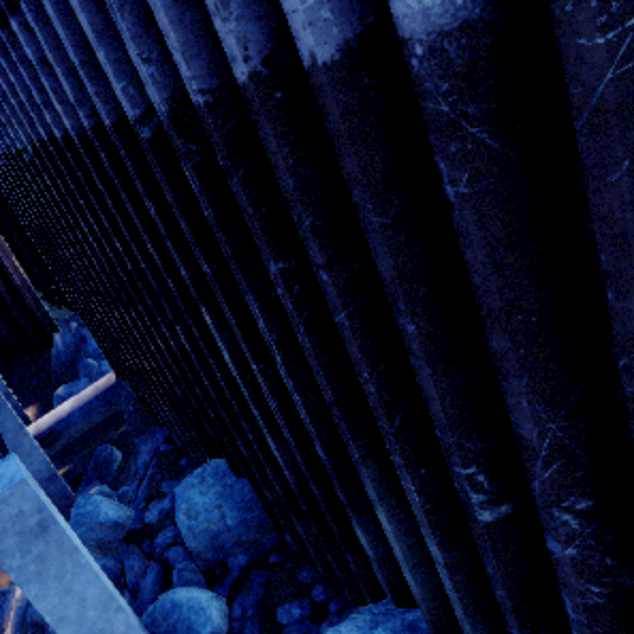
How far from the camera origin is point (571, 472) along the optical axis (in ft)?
8.80

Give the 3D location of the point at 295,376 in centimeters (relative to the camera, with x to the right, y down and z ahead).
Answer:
(-15, 40, 441)

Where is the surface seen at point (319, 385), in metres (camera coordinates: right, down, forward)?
(-0.01, 0.46, 4.41)

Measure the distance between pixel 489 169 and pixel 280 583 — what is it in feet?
19.4

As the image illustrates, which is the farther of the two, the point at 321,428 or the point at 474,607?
the point at 321,428

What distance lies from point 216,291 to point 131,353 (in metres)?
5.23

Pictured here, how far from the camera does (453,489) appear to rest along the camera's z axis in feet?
12.2

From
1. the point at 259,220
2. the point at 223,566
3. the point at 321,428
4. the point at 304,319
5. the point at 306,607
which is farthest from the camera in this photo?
the point at 223,566

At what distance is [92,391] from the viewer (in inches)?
491

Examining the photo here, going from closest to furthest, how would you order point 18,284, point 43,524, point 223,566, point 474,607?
point 474,607, point 43,524, point 223,566, point 18,284

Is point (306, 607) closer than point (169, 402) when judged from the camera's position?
Yes

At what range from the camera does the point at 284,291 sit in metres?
3.73

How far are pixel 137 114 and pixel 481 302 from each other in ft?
8.36

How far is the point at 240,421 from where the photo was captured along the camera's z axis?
6515 mm

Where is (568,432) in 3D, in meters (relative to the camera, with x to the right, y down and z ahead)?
(0.86, 0.43, 2.60)

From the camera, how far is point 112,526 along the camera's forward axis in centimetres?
910

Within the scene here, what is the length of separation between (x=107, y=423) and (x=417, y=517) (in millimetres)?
10411

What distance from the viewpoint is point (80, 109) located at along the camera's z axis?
4.89m

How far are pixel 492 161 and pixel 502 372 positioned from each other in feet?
2.50

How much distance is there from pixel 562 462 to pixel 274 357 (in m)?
2.14

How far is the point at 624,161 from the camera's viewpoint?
180cm

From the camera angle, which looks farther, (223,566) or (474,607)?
(223,566)

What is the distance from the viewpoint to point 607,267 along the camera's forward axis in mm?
1990
